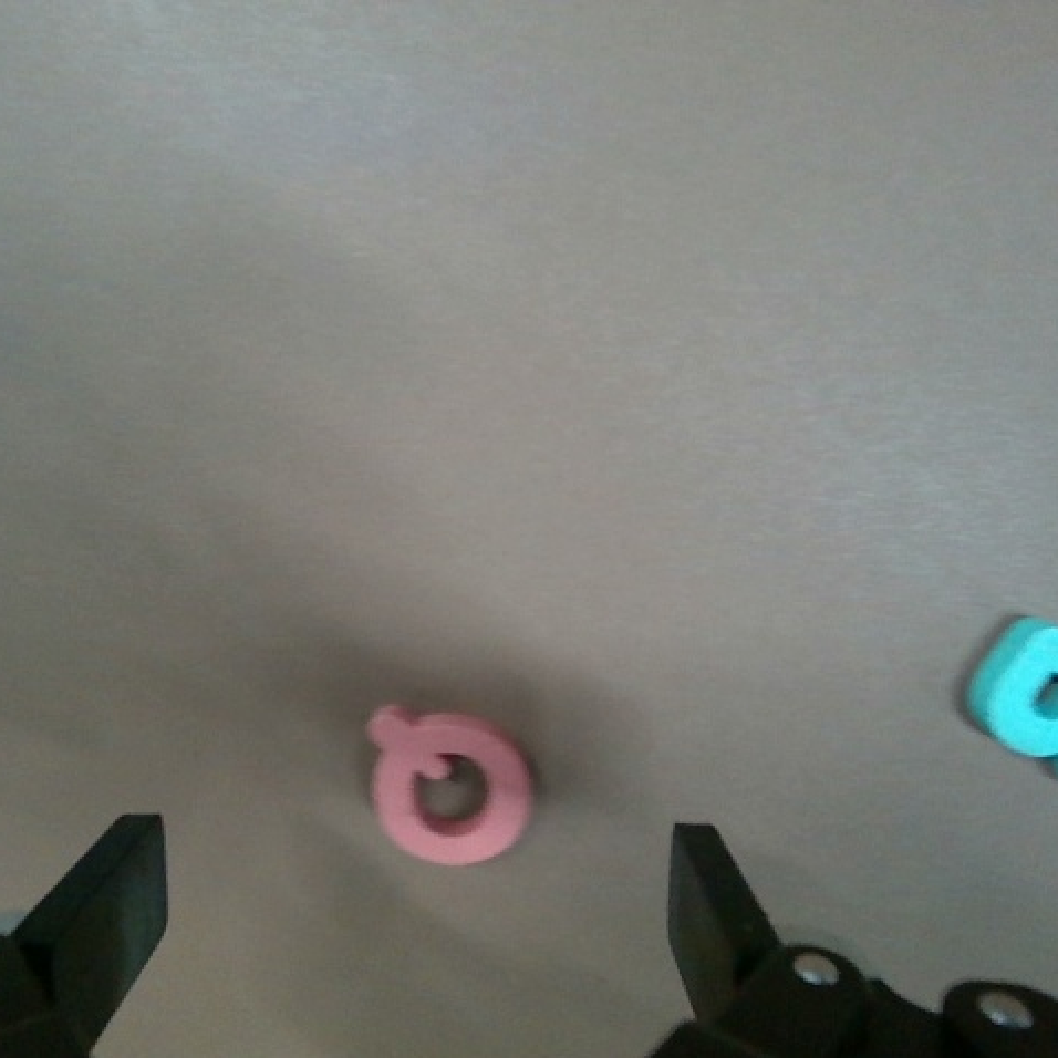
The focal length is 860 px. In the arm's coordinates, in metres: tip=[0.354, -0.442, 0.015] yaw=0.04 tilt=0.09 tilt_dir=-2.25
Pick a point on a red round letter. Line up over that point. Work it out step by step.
Red round letter: pixel (450, 789)
Where the gripper would land: (431, 817)
Error right in the picture ≈ 0.004 m
Error up in the picture ≈ 0.005 m
Picture right, in the arm's axes = (cos(yaw), sin(yaw)) = (cos(0.04), sin(0.04)) = (0.999, 0.040)
Picture up, in the arm's axes = (-sin(yaw), cos(yaw)) = (-0.040, 0.999)
Move = error right × picture right + error up × picture up = 0.004 × (0.999, 0.040) + 0.005 × (-0.040, 0.999) = (0.004, 0.005) m
Goal = tip + move = (0.354, -0.442) + (0.004, 0.005) = (0.358, -0.437) m
Distance to move = √(0.004² + 0.005²) = 0.006 m
Lined up before the move (within 0.02 m)? 0.006 < 0.02, so yes
